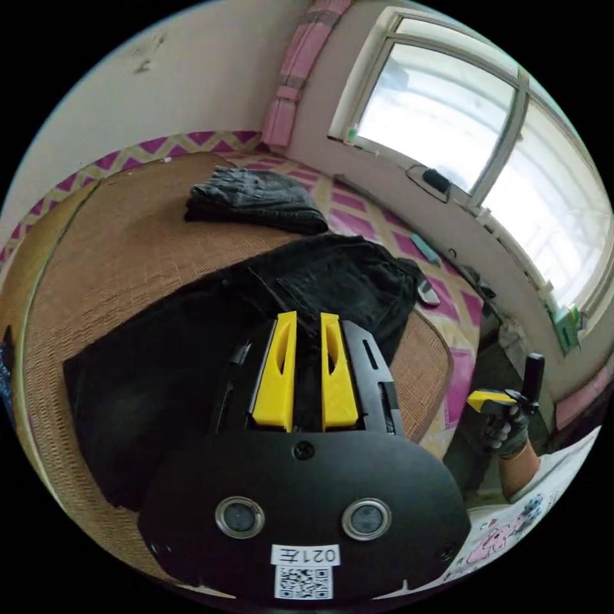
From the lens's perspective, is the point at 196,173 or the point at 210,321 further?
the point at 196,173

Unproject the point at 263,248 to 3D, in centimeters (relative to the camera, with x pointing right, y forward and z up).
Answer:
(-12.6, 46.3, 17.7)

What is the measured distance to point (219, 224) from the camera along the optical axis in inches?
19.18

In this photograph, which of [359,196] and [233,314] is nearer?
[233,314]

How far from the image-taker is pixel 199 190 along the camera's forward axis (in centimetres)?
40.0

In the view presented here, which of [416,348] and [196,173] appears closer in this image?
[416,348]

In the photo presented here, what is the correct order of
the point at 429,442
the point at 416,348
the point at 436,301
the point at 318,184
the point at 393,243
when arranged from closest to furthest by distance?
the point at 429,442, the point at 416,348, the point at 436,301, the point at 393,243, the point at 318,184

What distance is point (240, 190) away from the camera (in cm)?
47.5

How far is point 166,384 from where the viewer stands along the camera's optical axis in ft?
0.741

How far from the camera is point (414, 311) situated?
49.3cm

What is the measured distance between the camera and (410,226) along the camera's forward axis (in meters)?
1.038

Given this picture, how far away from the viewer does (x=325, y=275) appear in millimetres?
437

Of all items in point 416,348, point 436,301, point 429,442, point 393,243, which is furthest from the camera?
point 393,243

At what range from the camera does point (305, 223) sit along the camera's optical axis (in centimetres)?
55.2

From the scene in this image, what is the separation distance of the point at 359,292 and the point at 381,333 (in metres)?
0.116

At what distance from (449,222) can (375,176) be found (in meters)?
0.636

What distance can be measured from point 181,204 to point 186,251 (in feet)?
1.140

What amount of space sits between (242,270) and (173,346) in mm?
210

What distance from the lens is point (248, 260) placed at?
16.25 inches

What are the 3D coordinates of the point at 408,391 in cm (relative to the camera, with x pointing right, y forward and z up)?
(21.4, 33.8, -16.7)

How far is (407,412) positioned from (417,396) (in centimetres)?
5.0

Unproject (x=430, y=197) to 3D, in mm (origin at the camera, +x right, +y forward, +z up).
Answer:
(821, 911, 785)

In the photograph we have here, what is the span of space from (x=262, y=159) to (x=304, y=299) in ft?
5.358
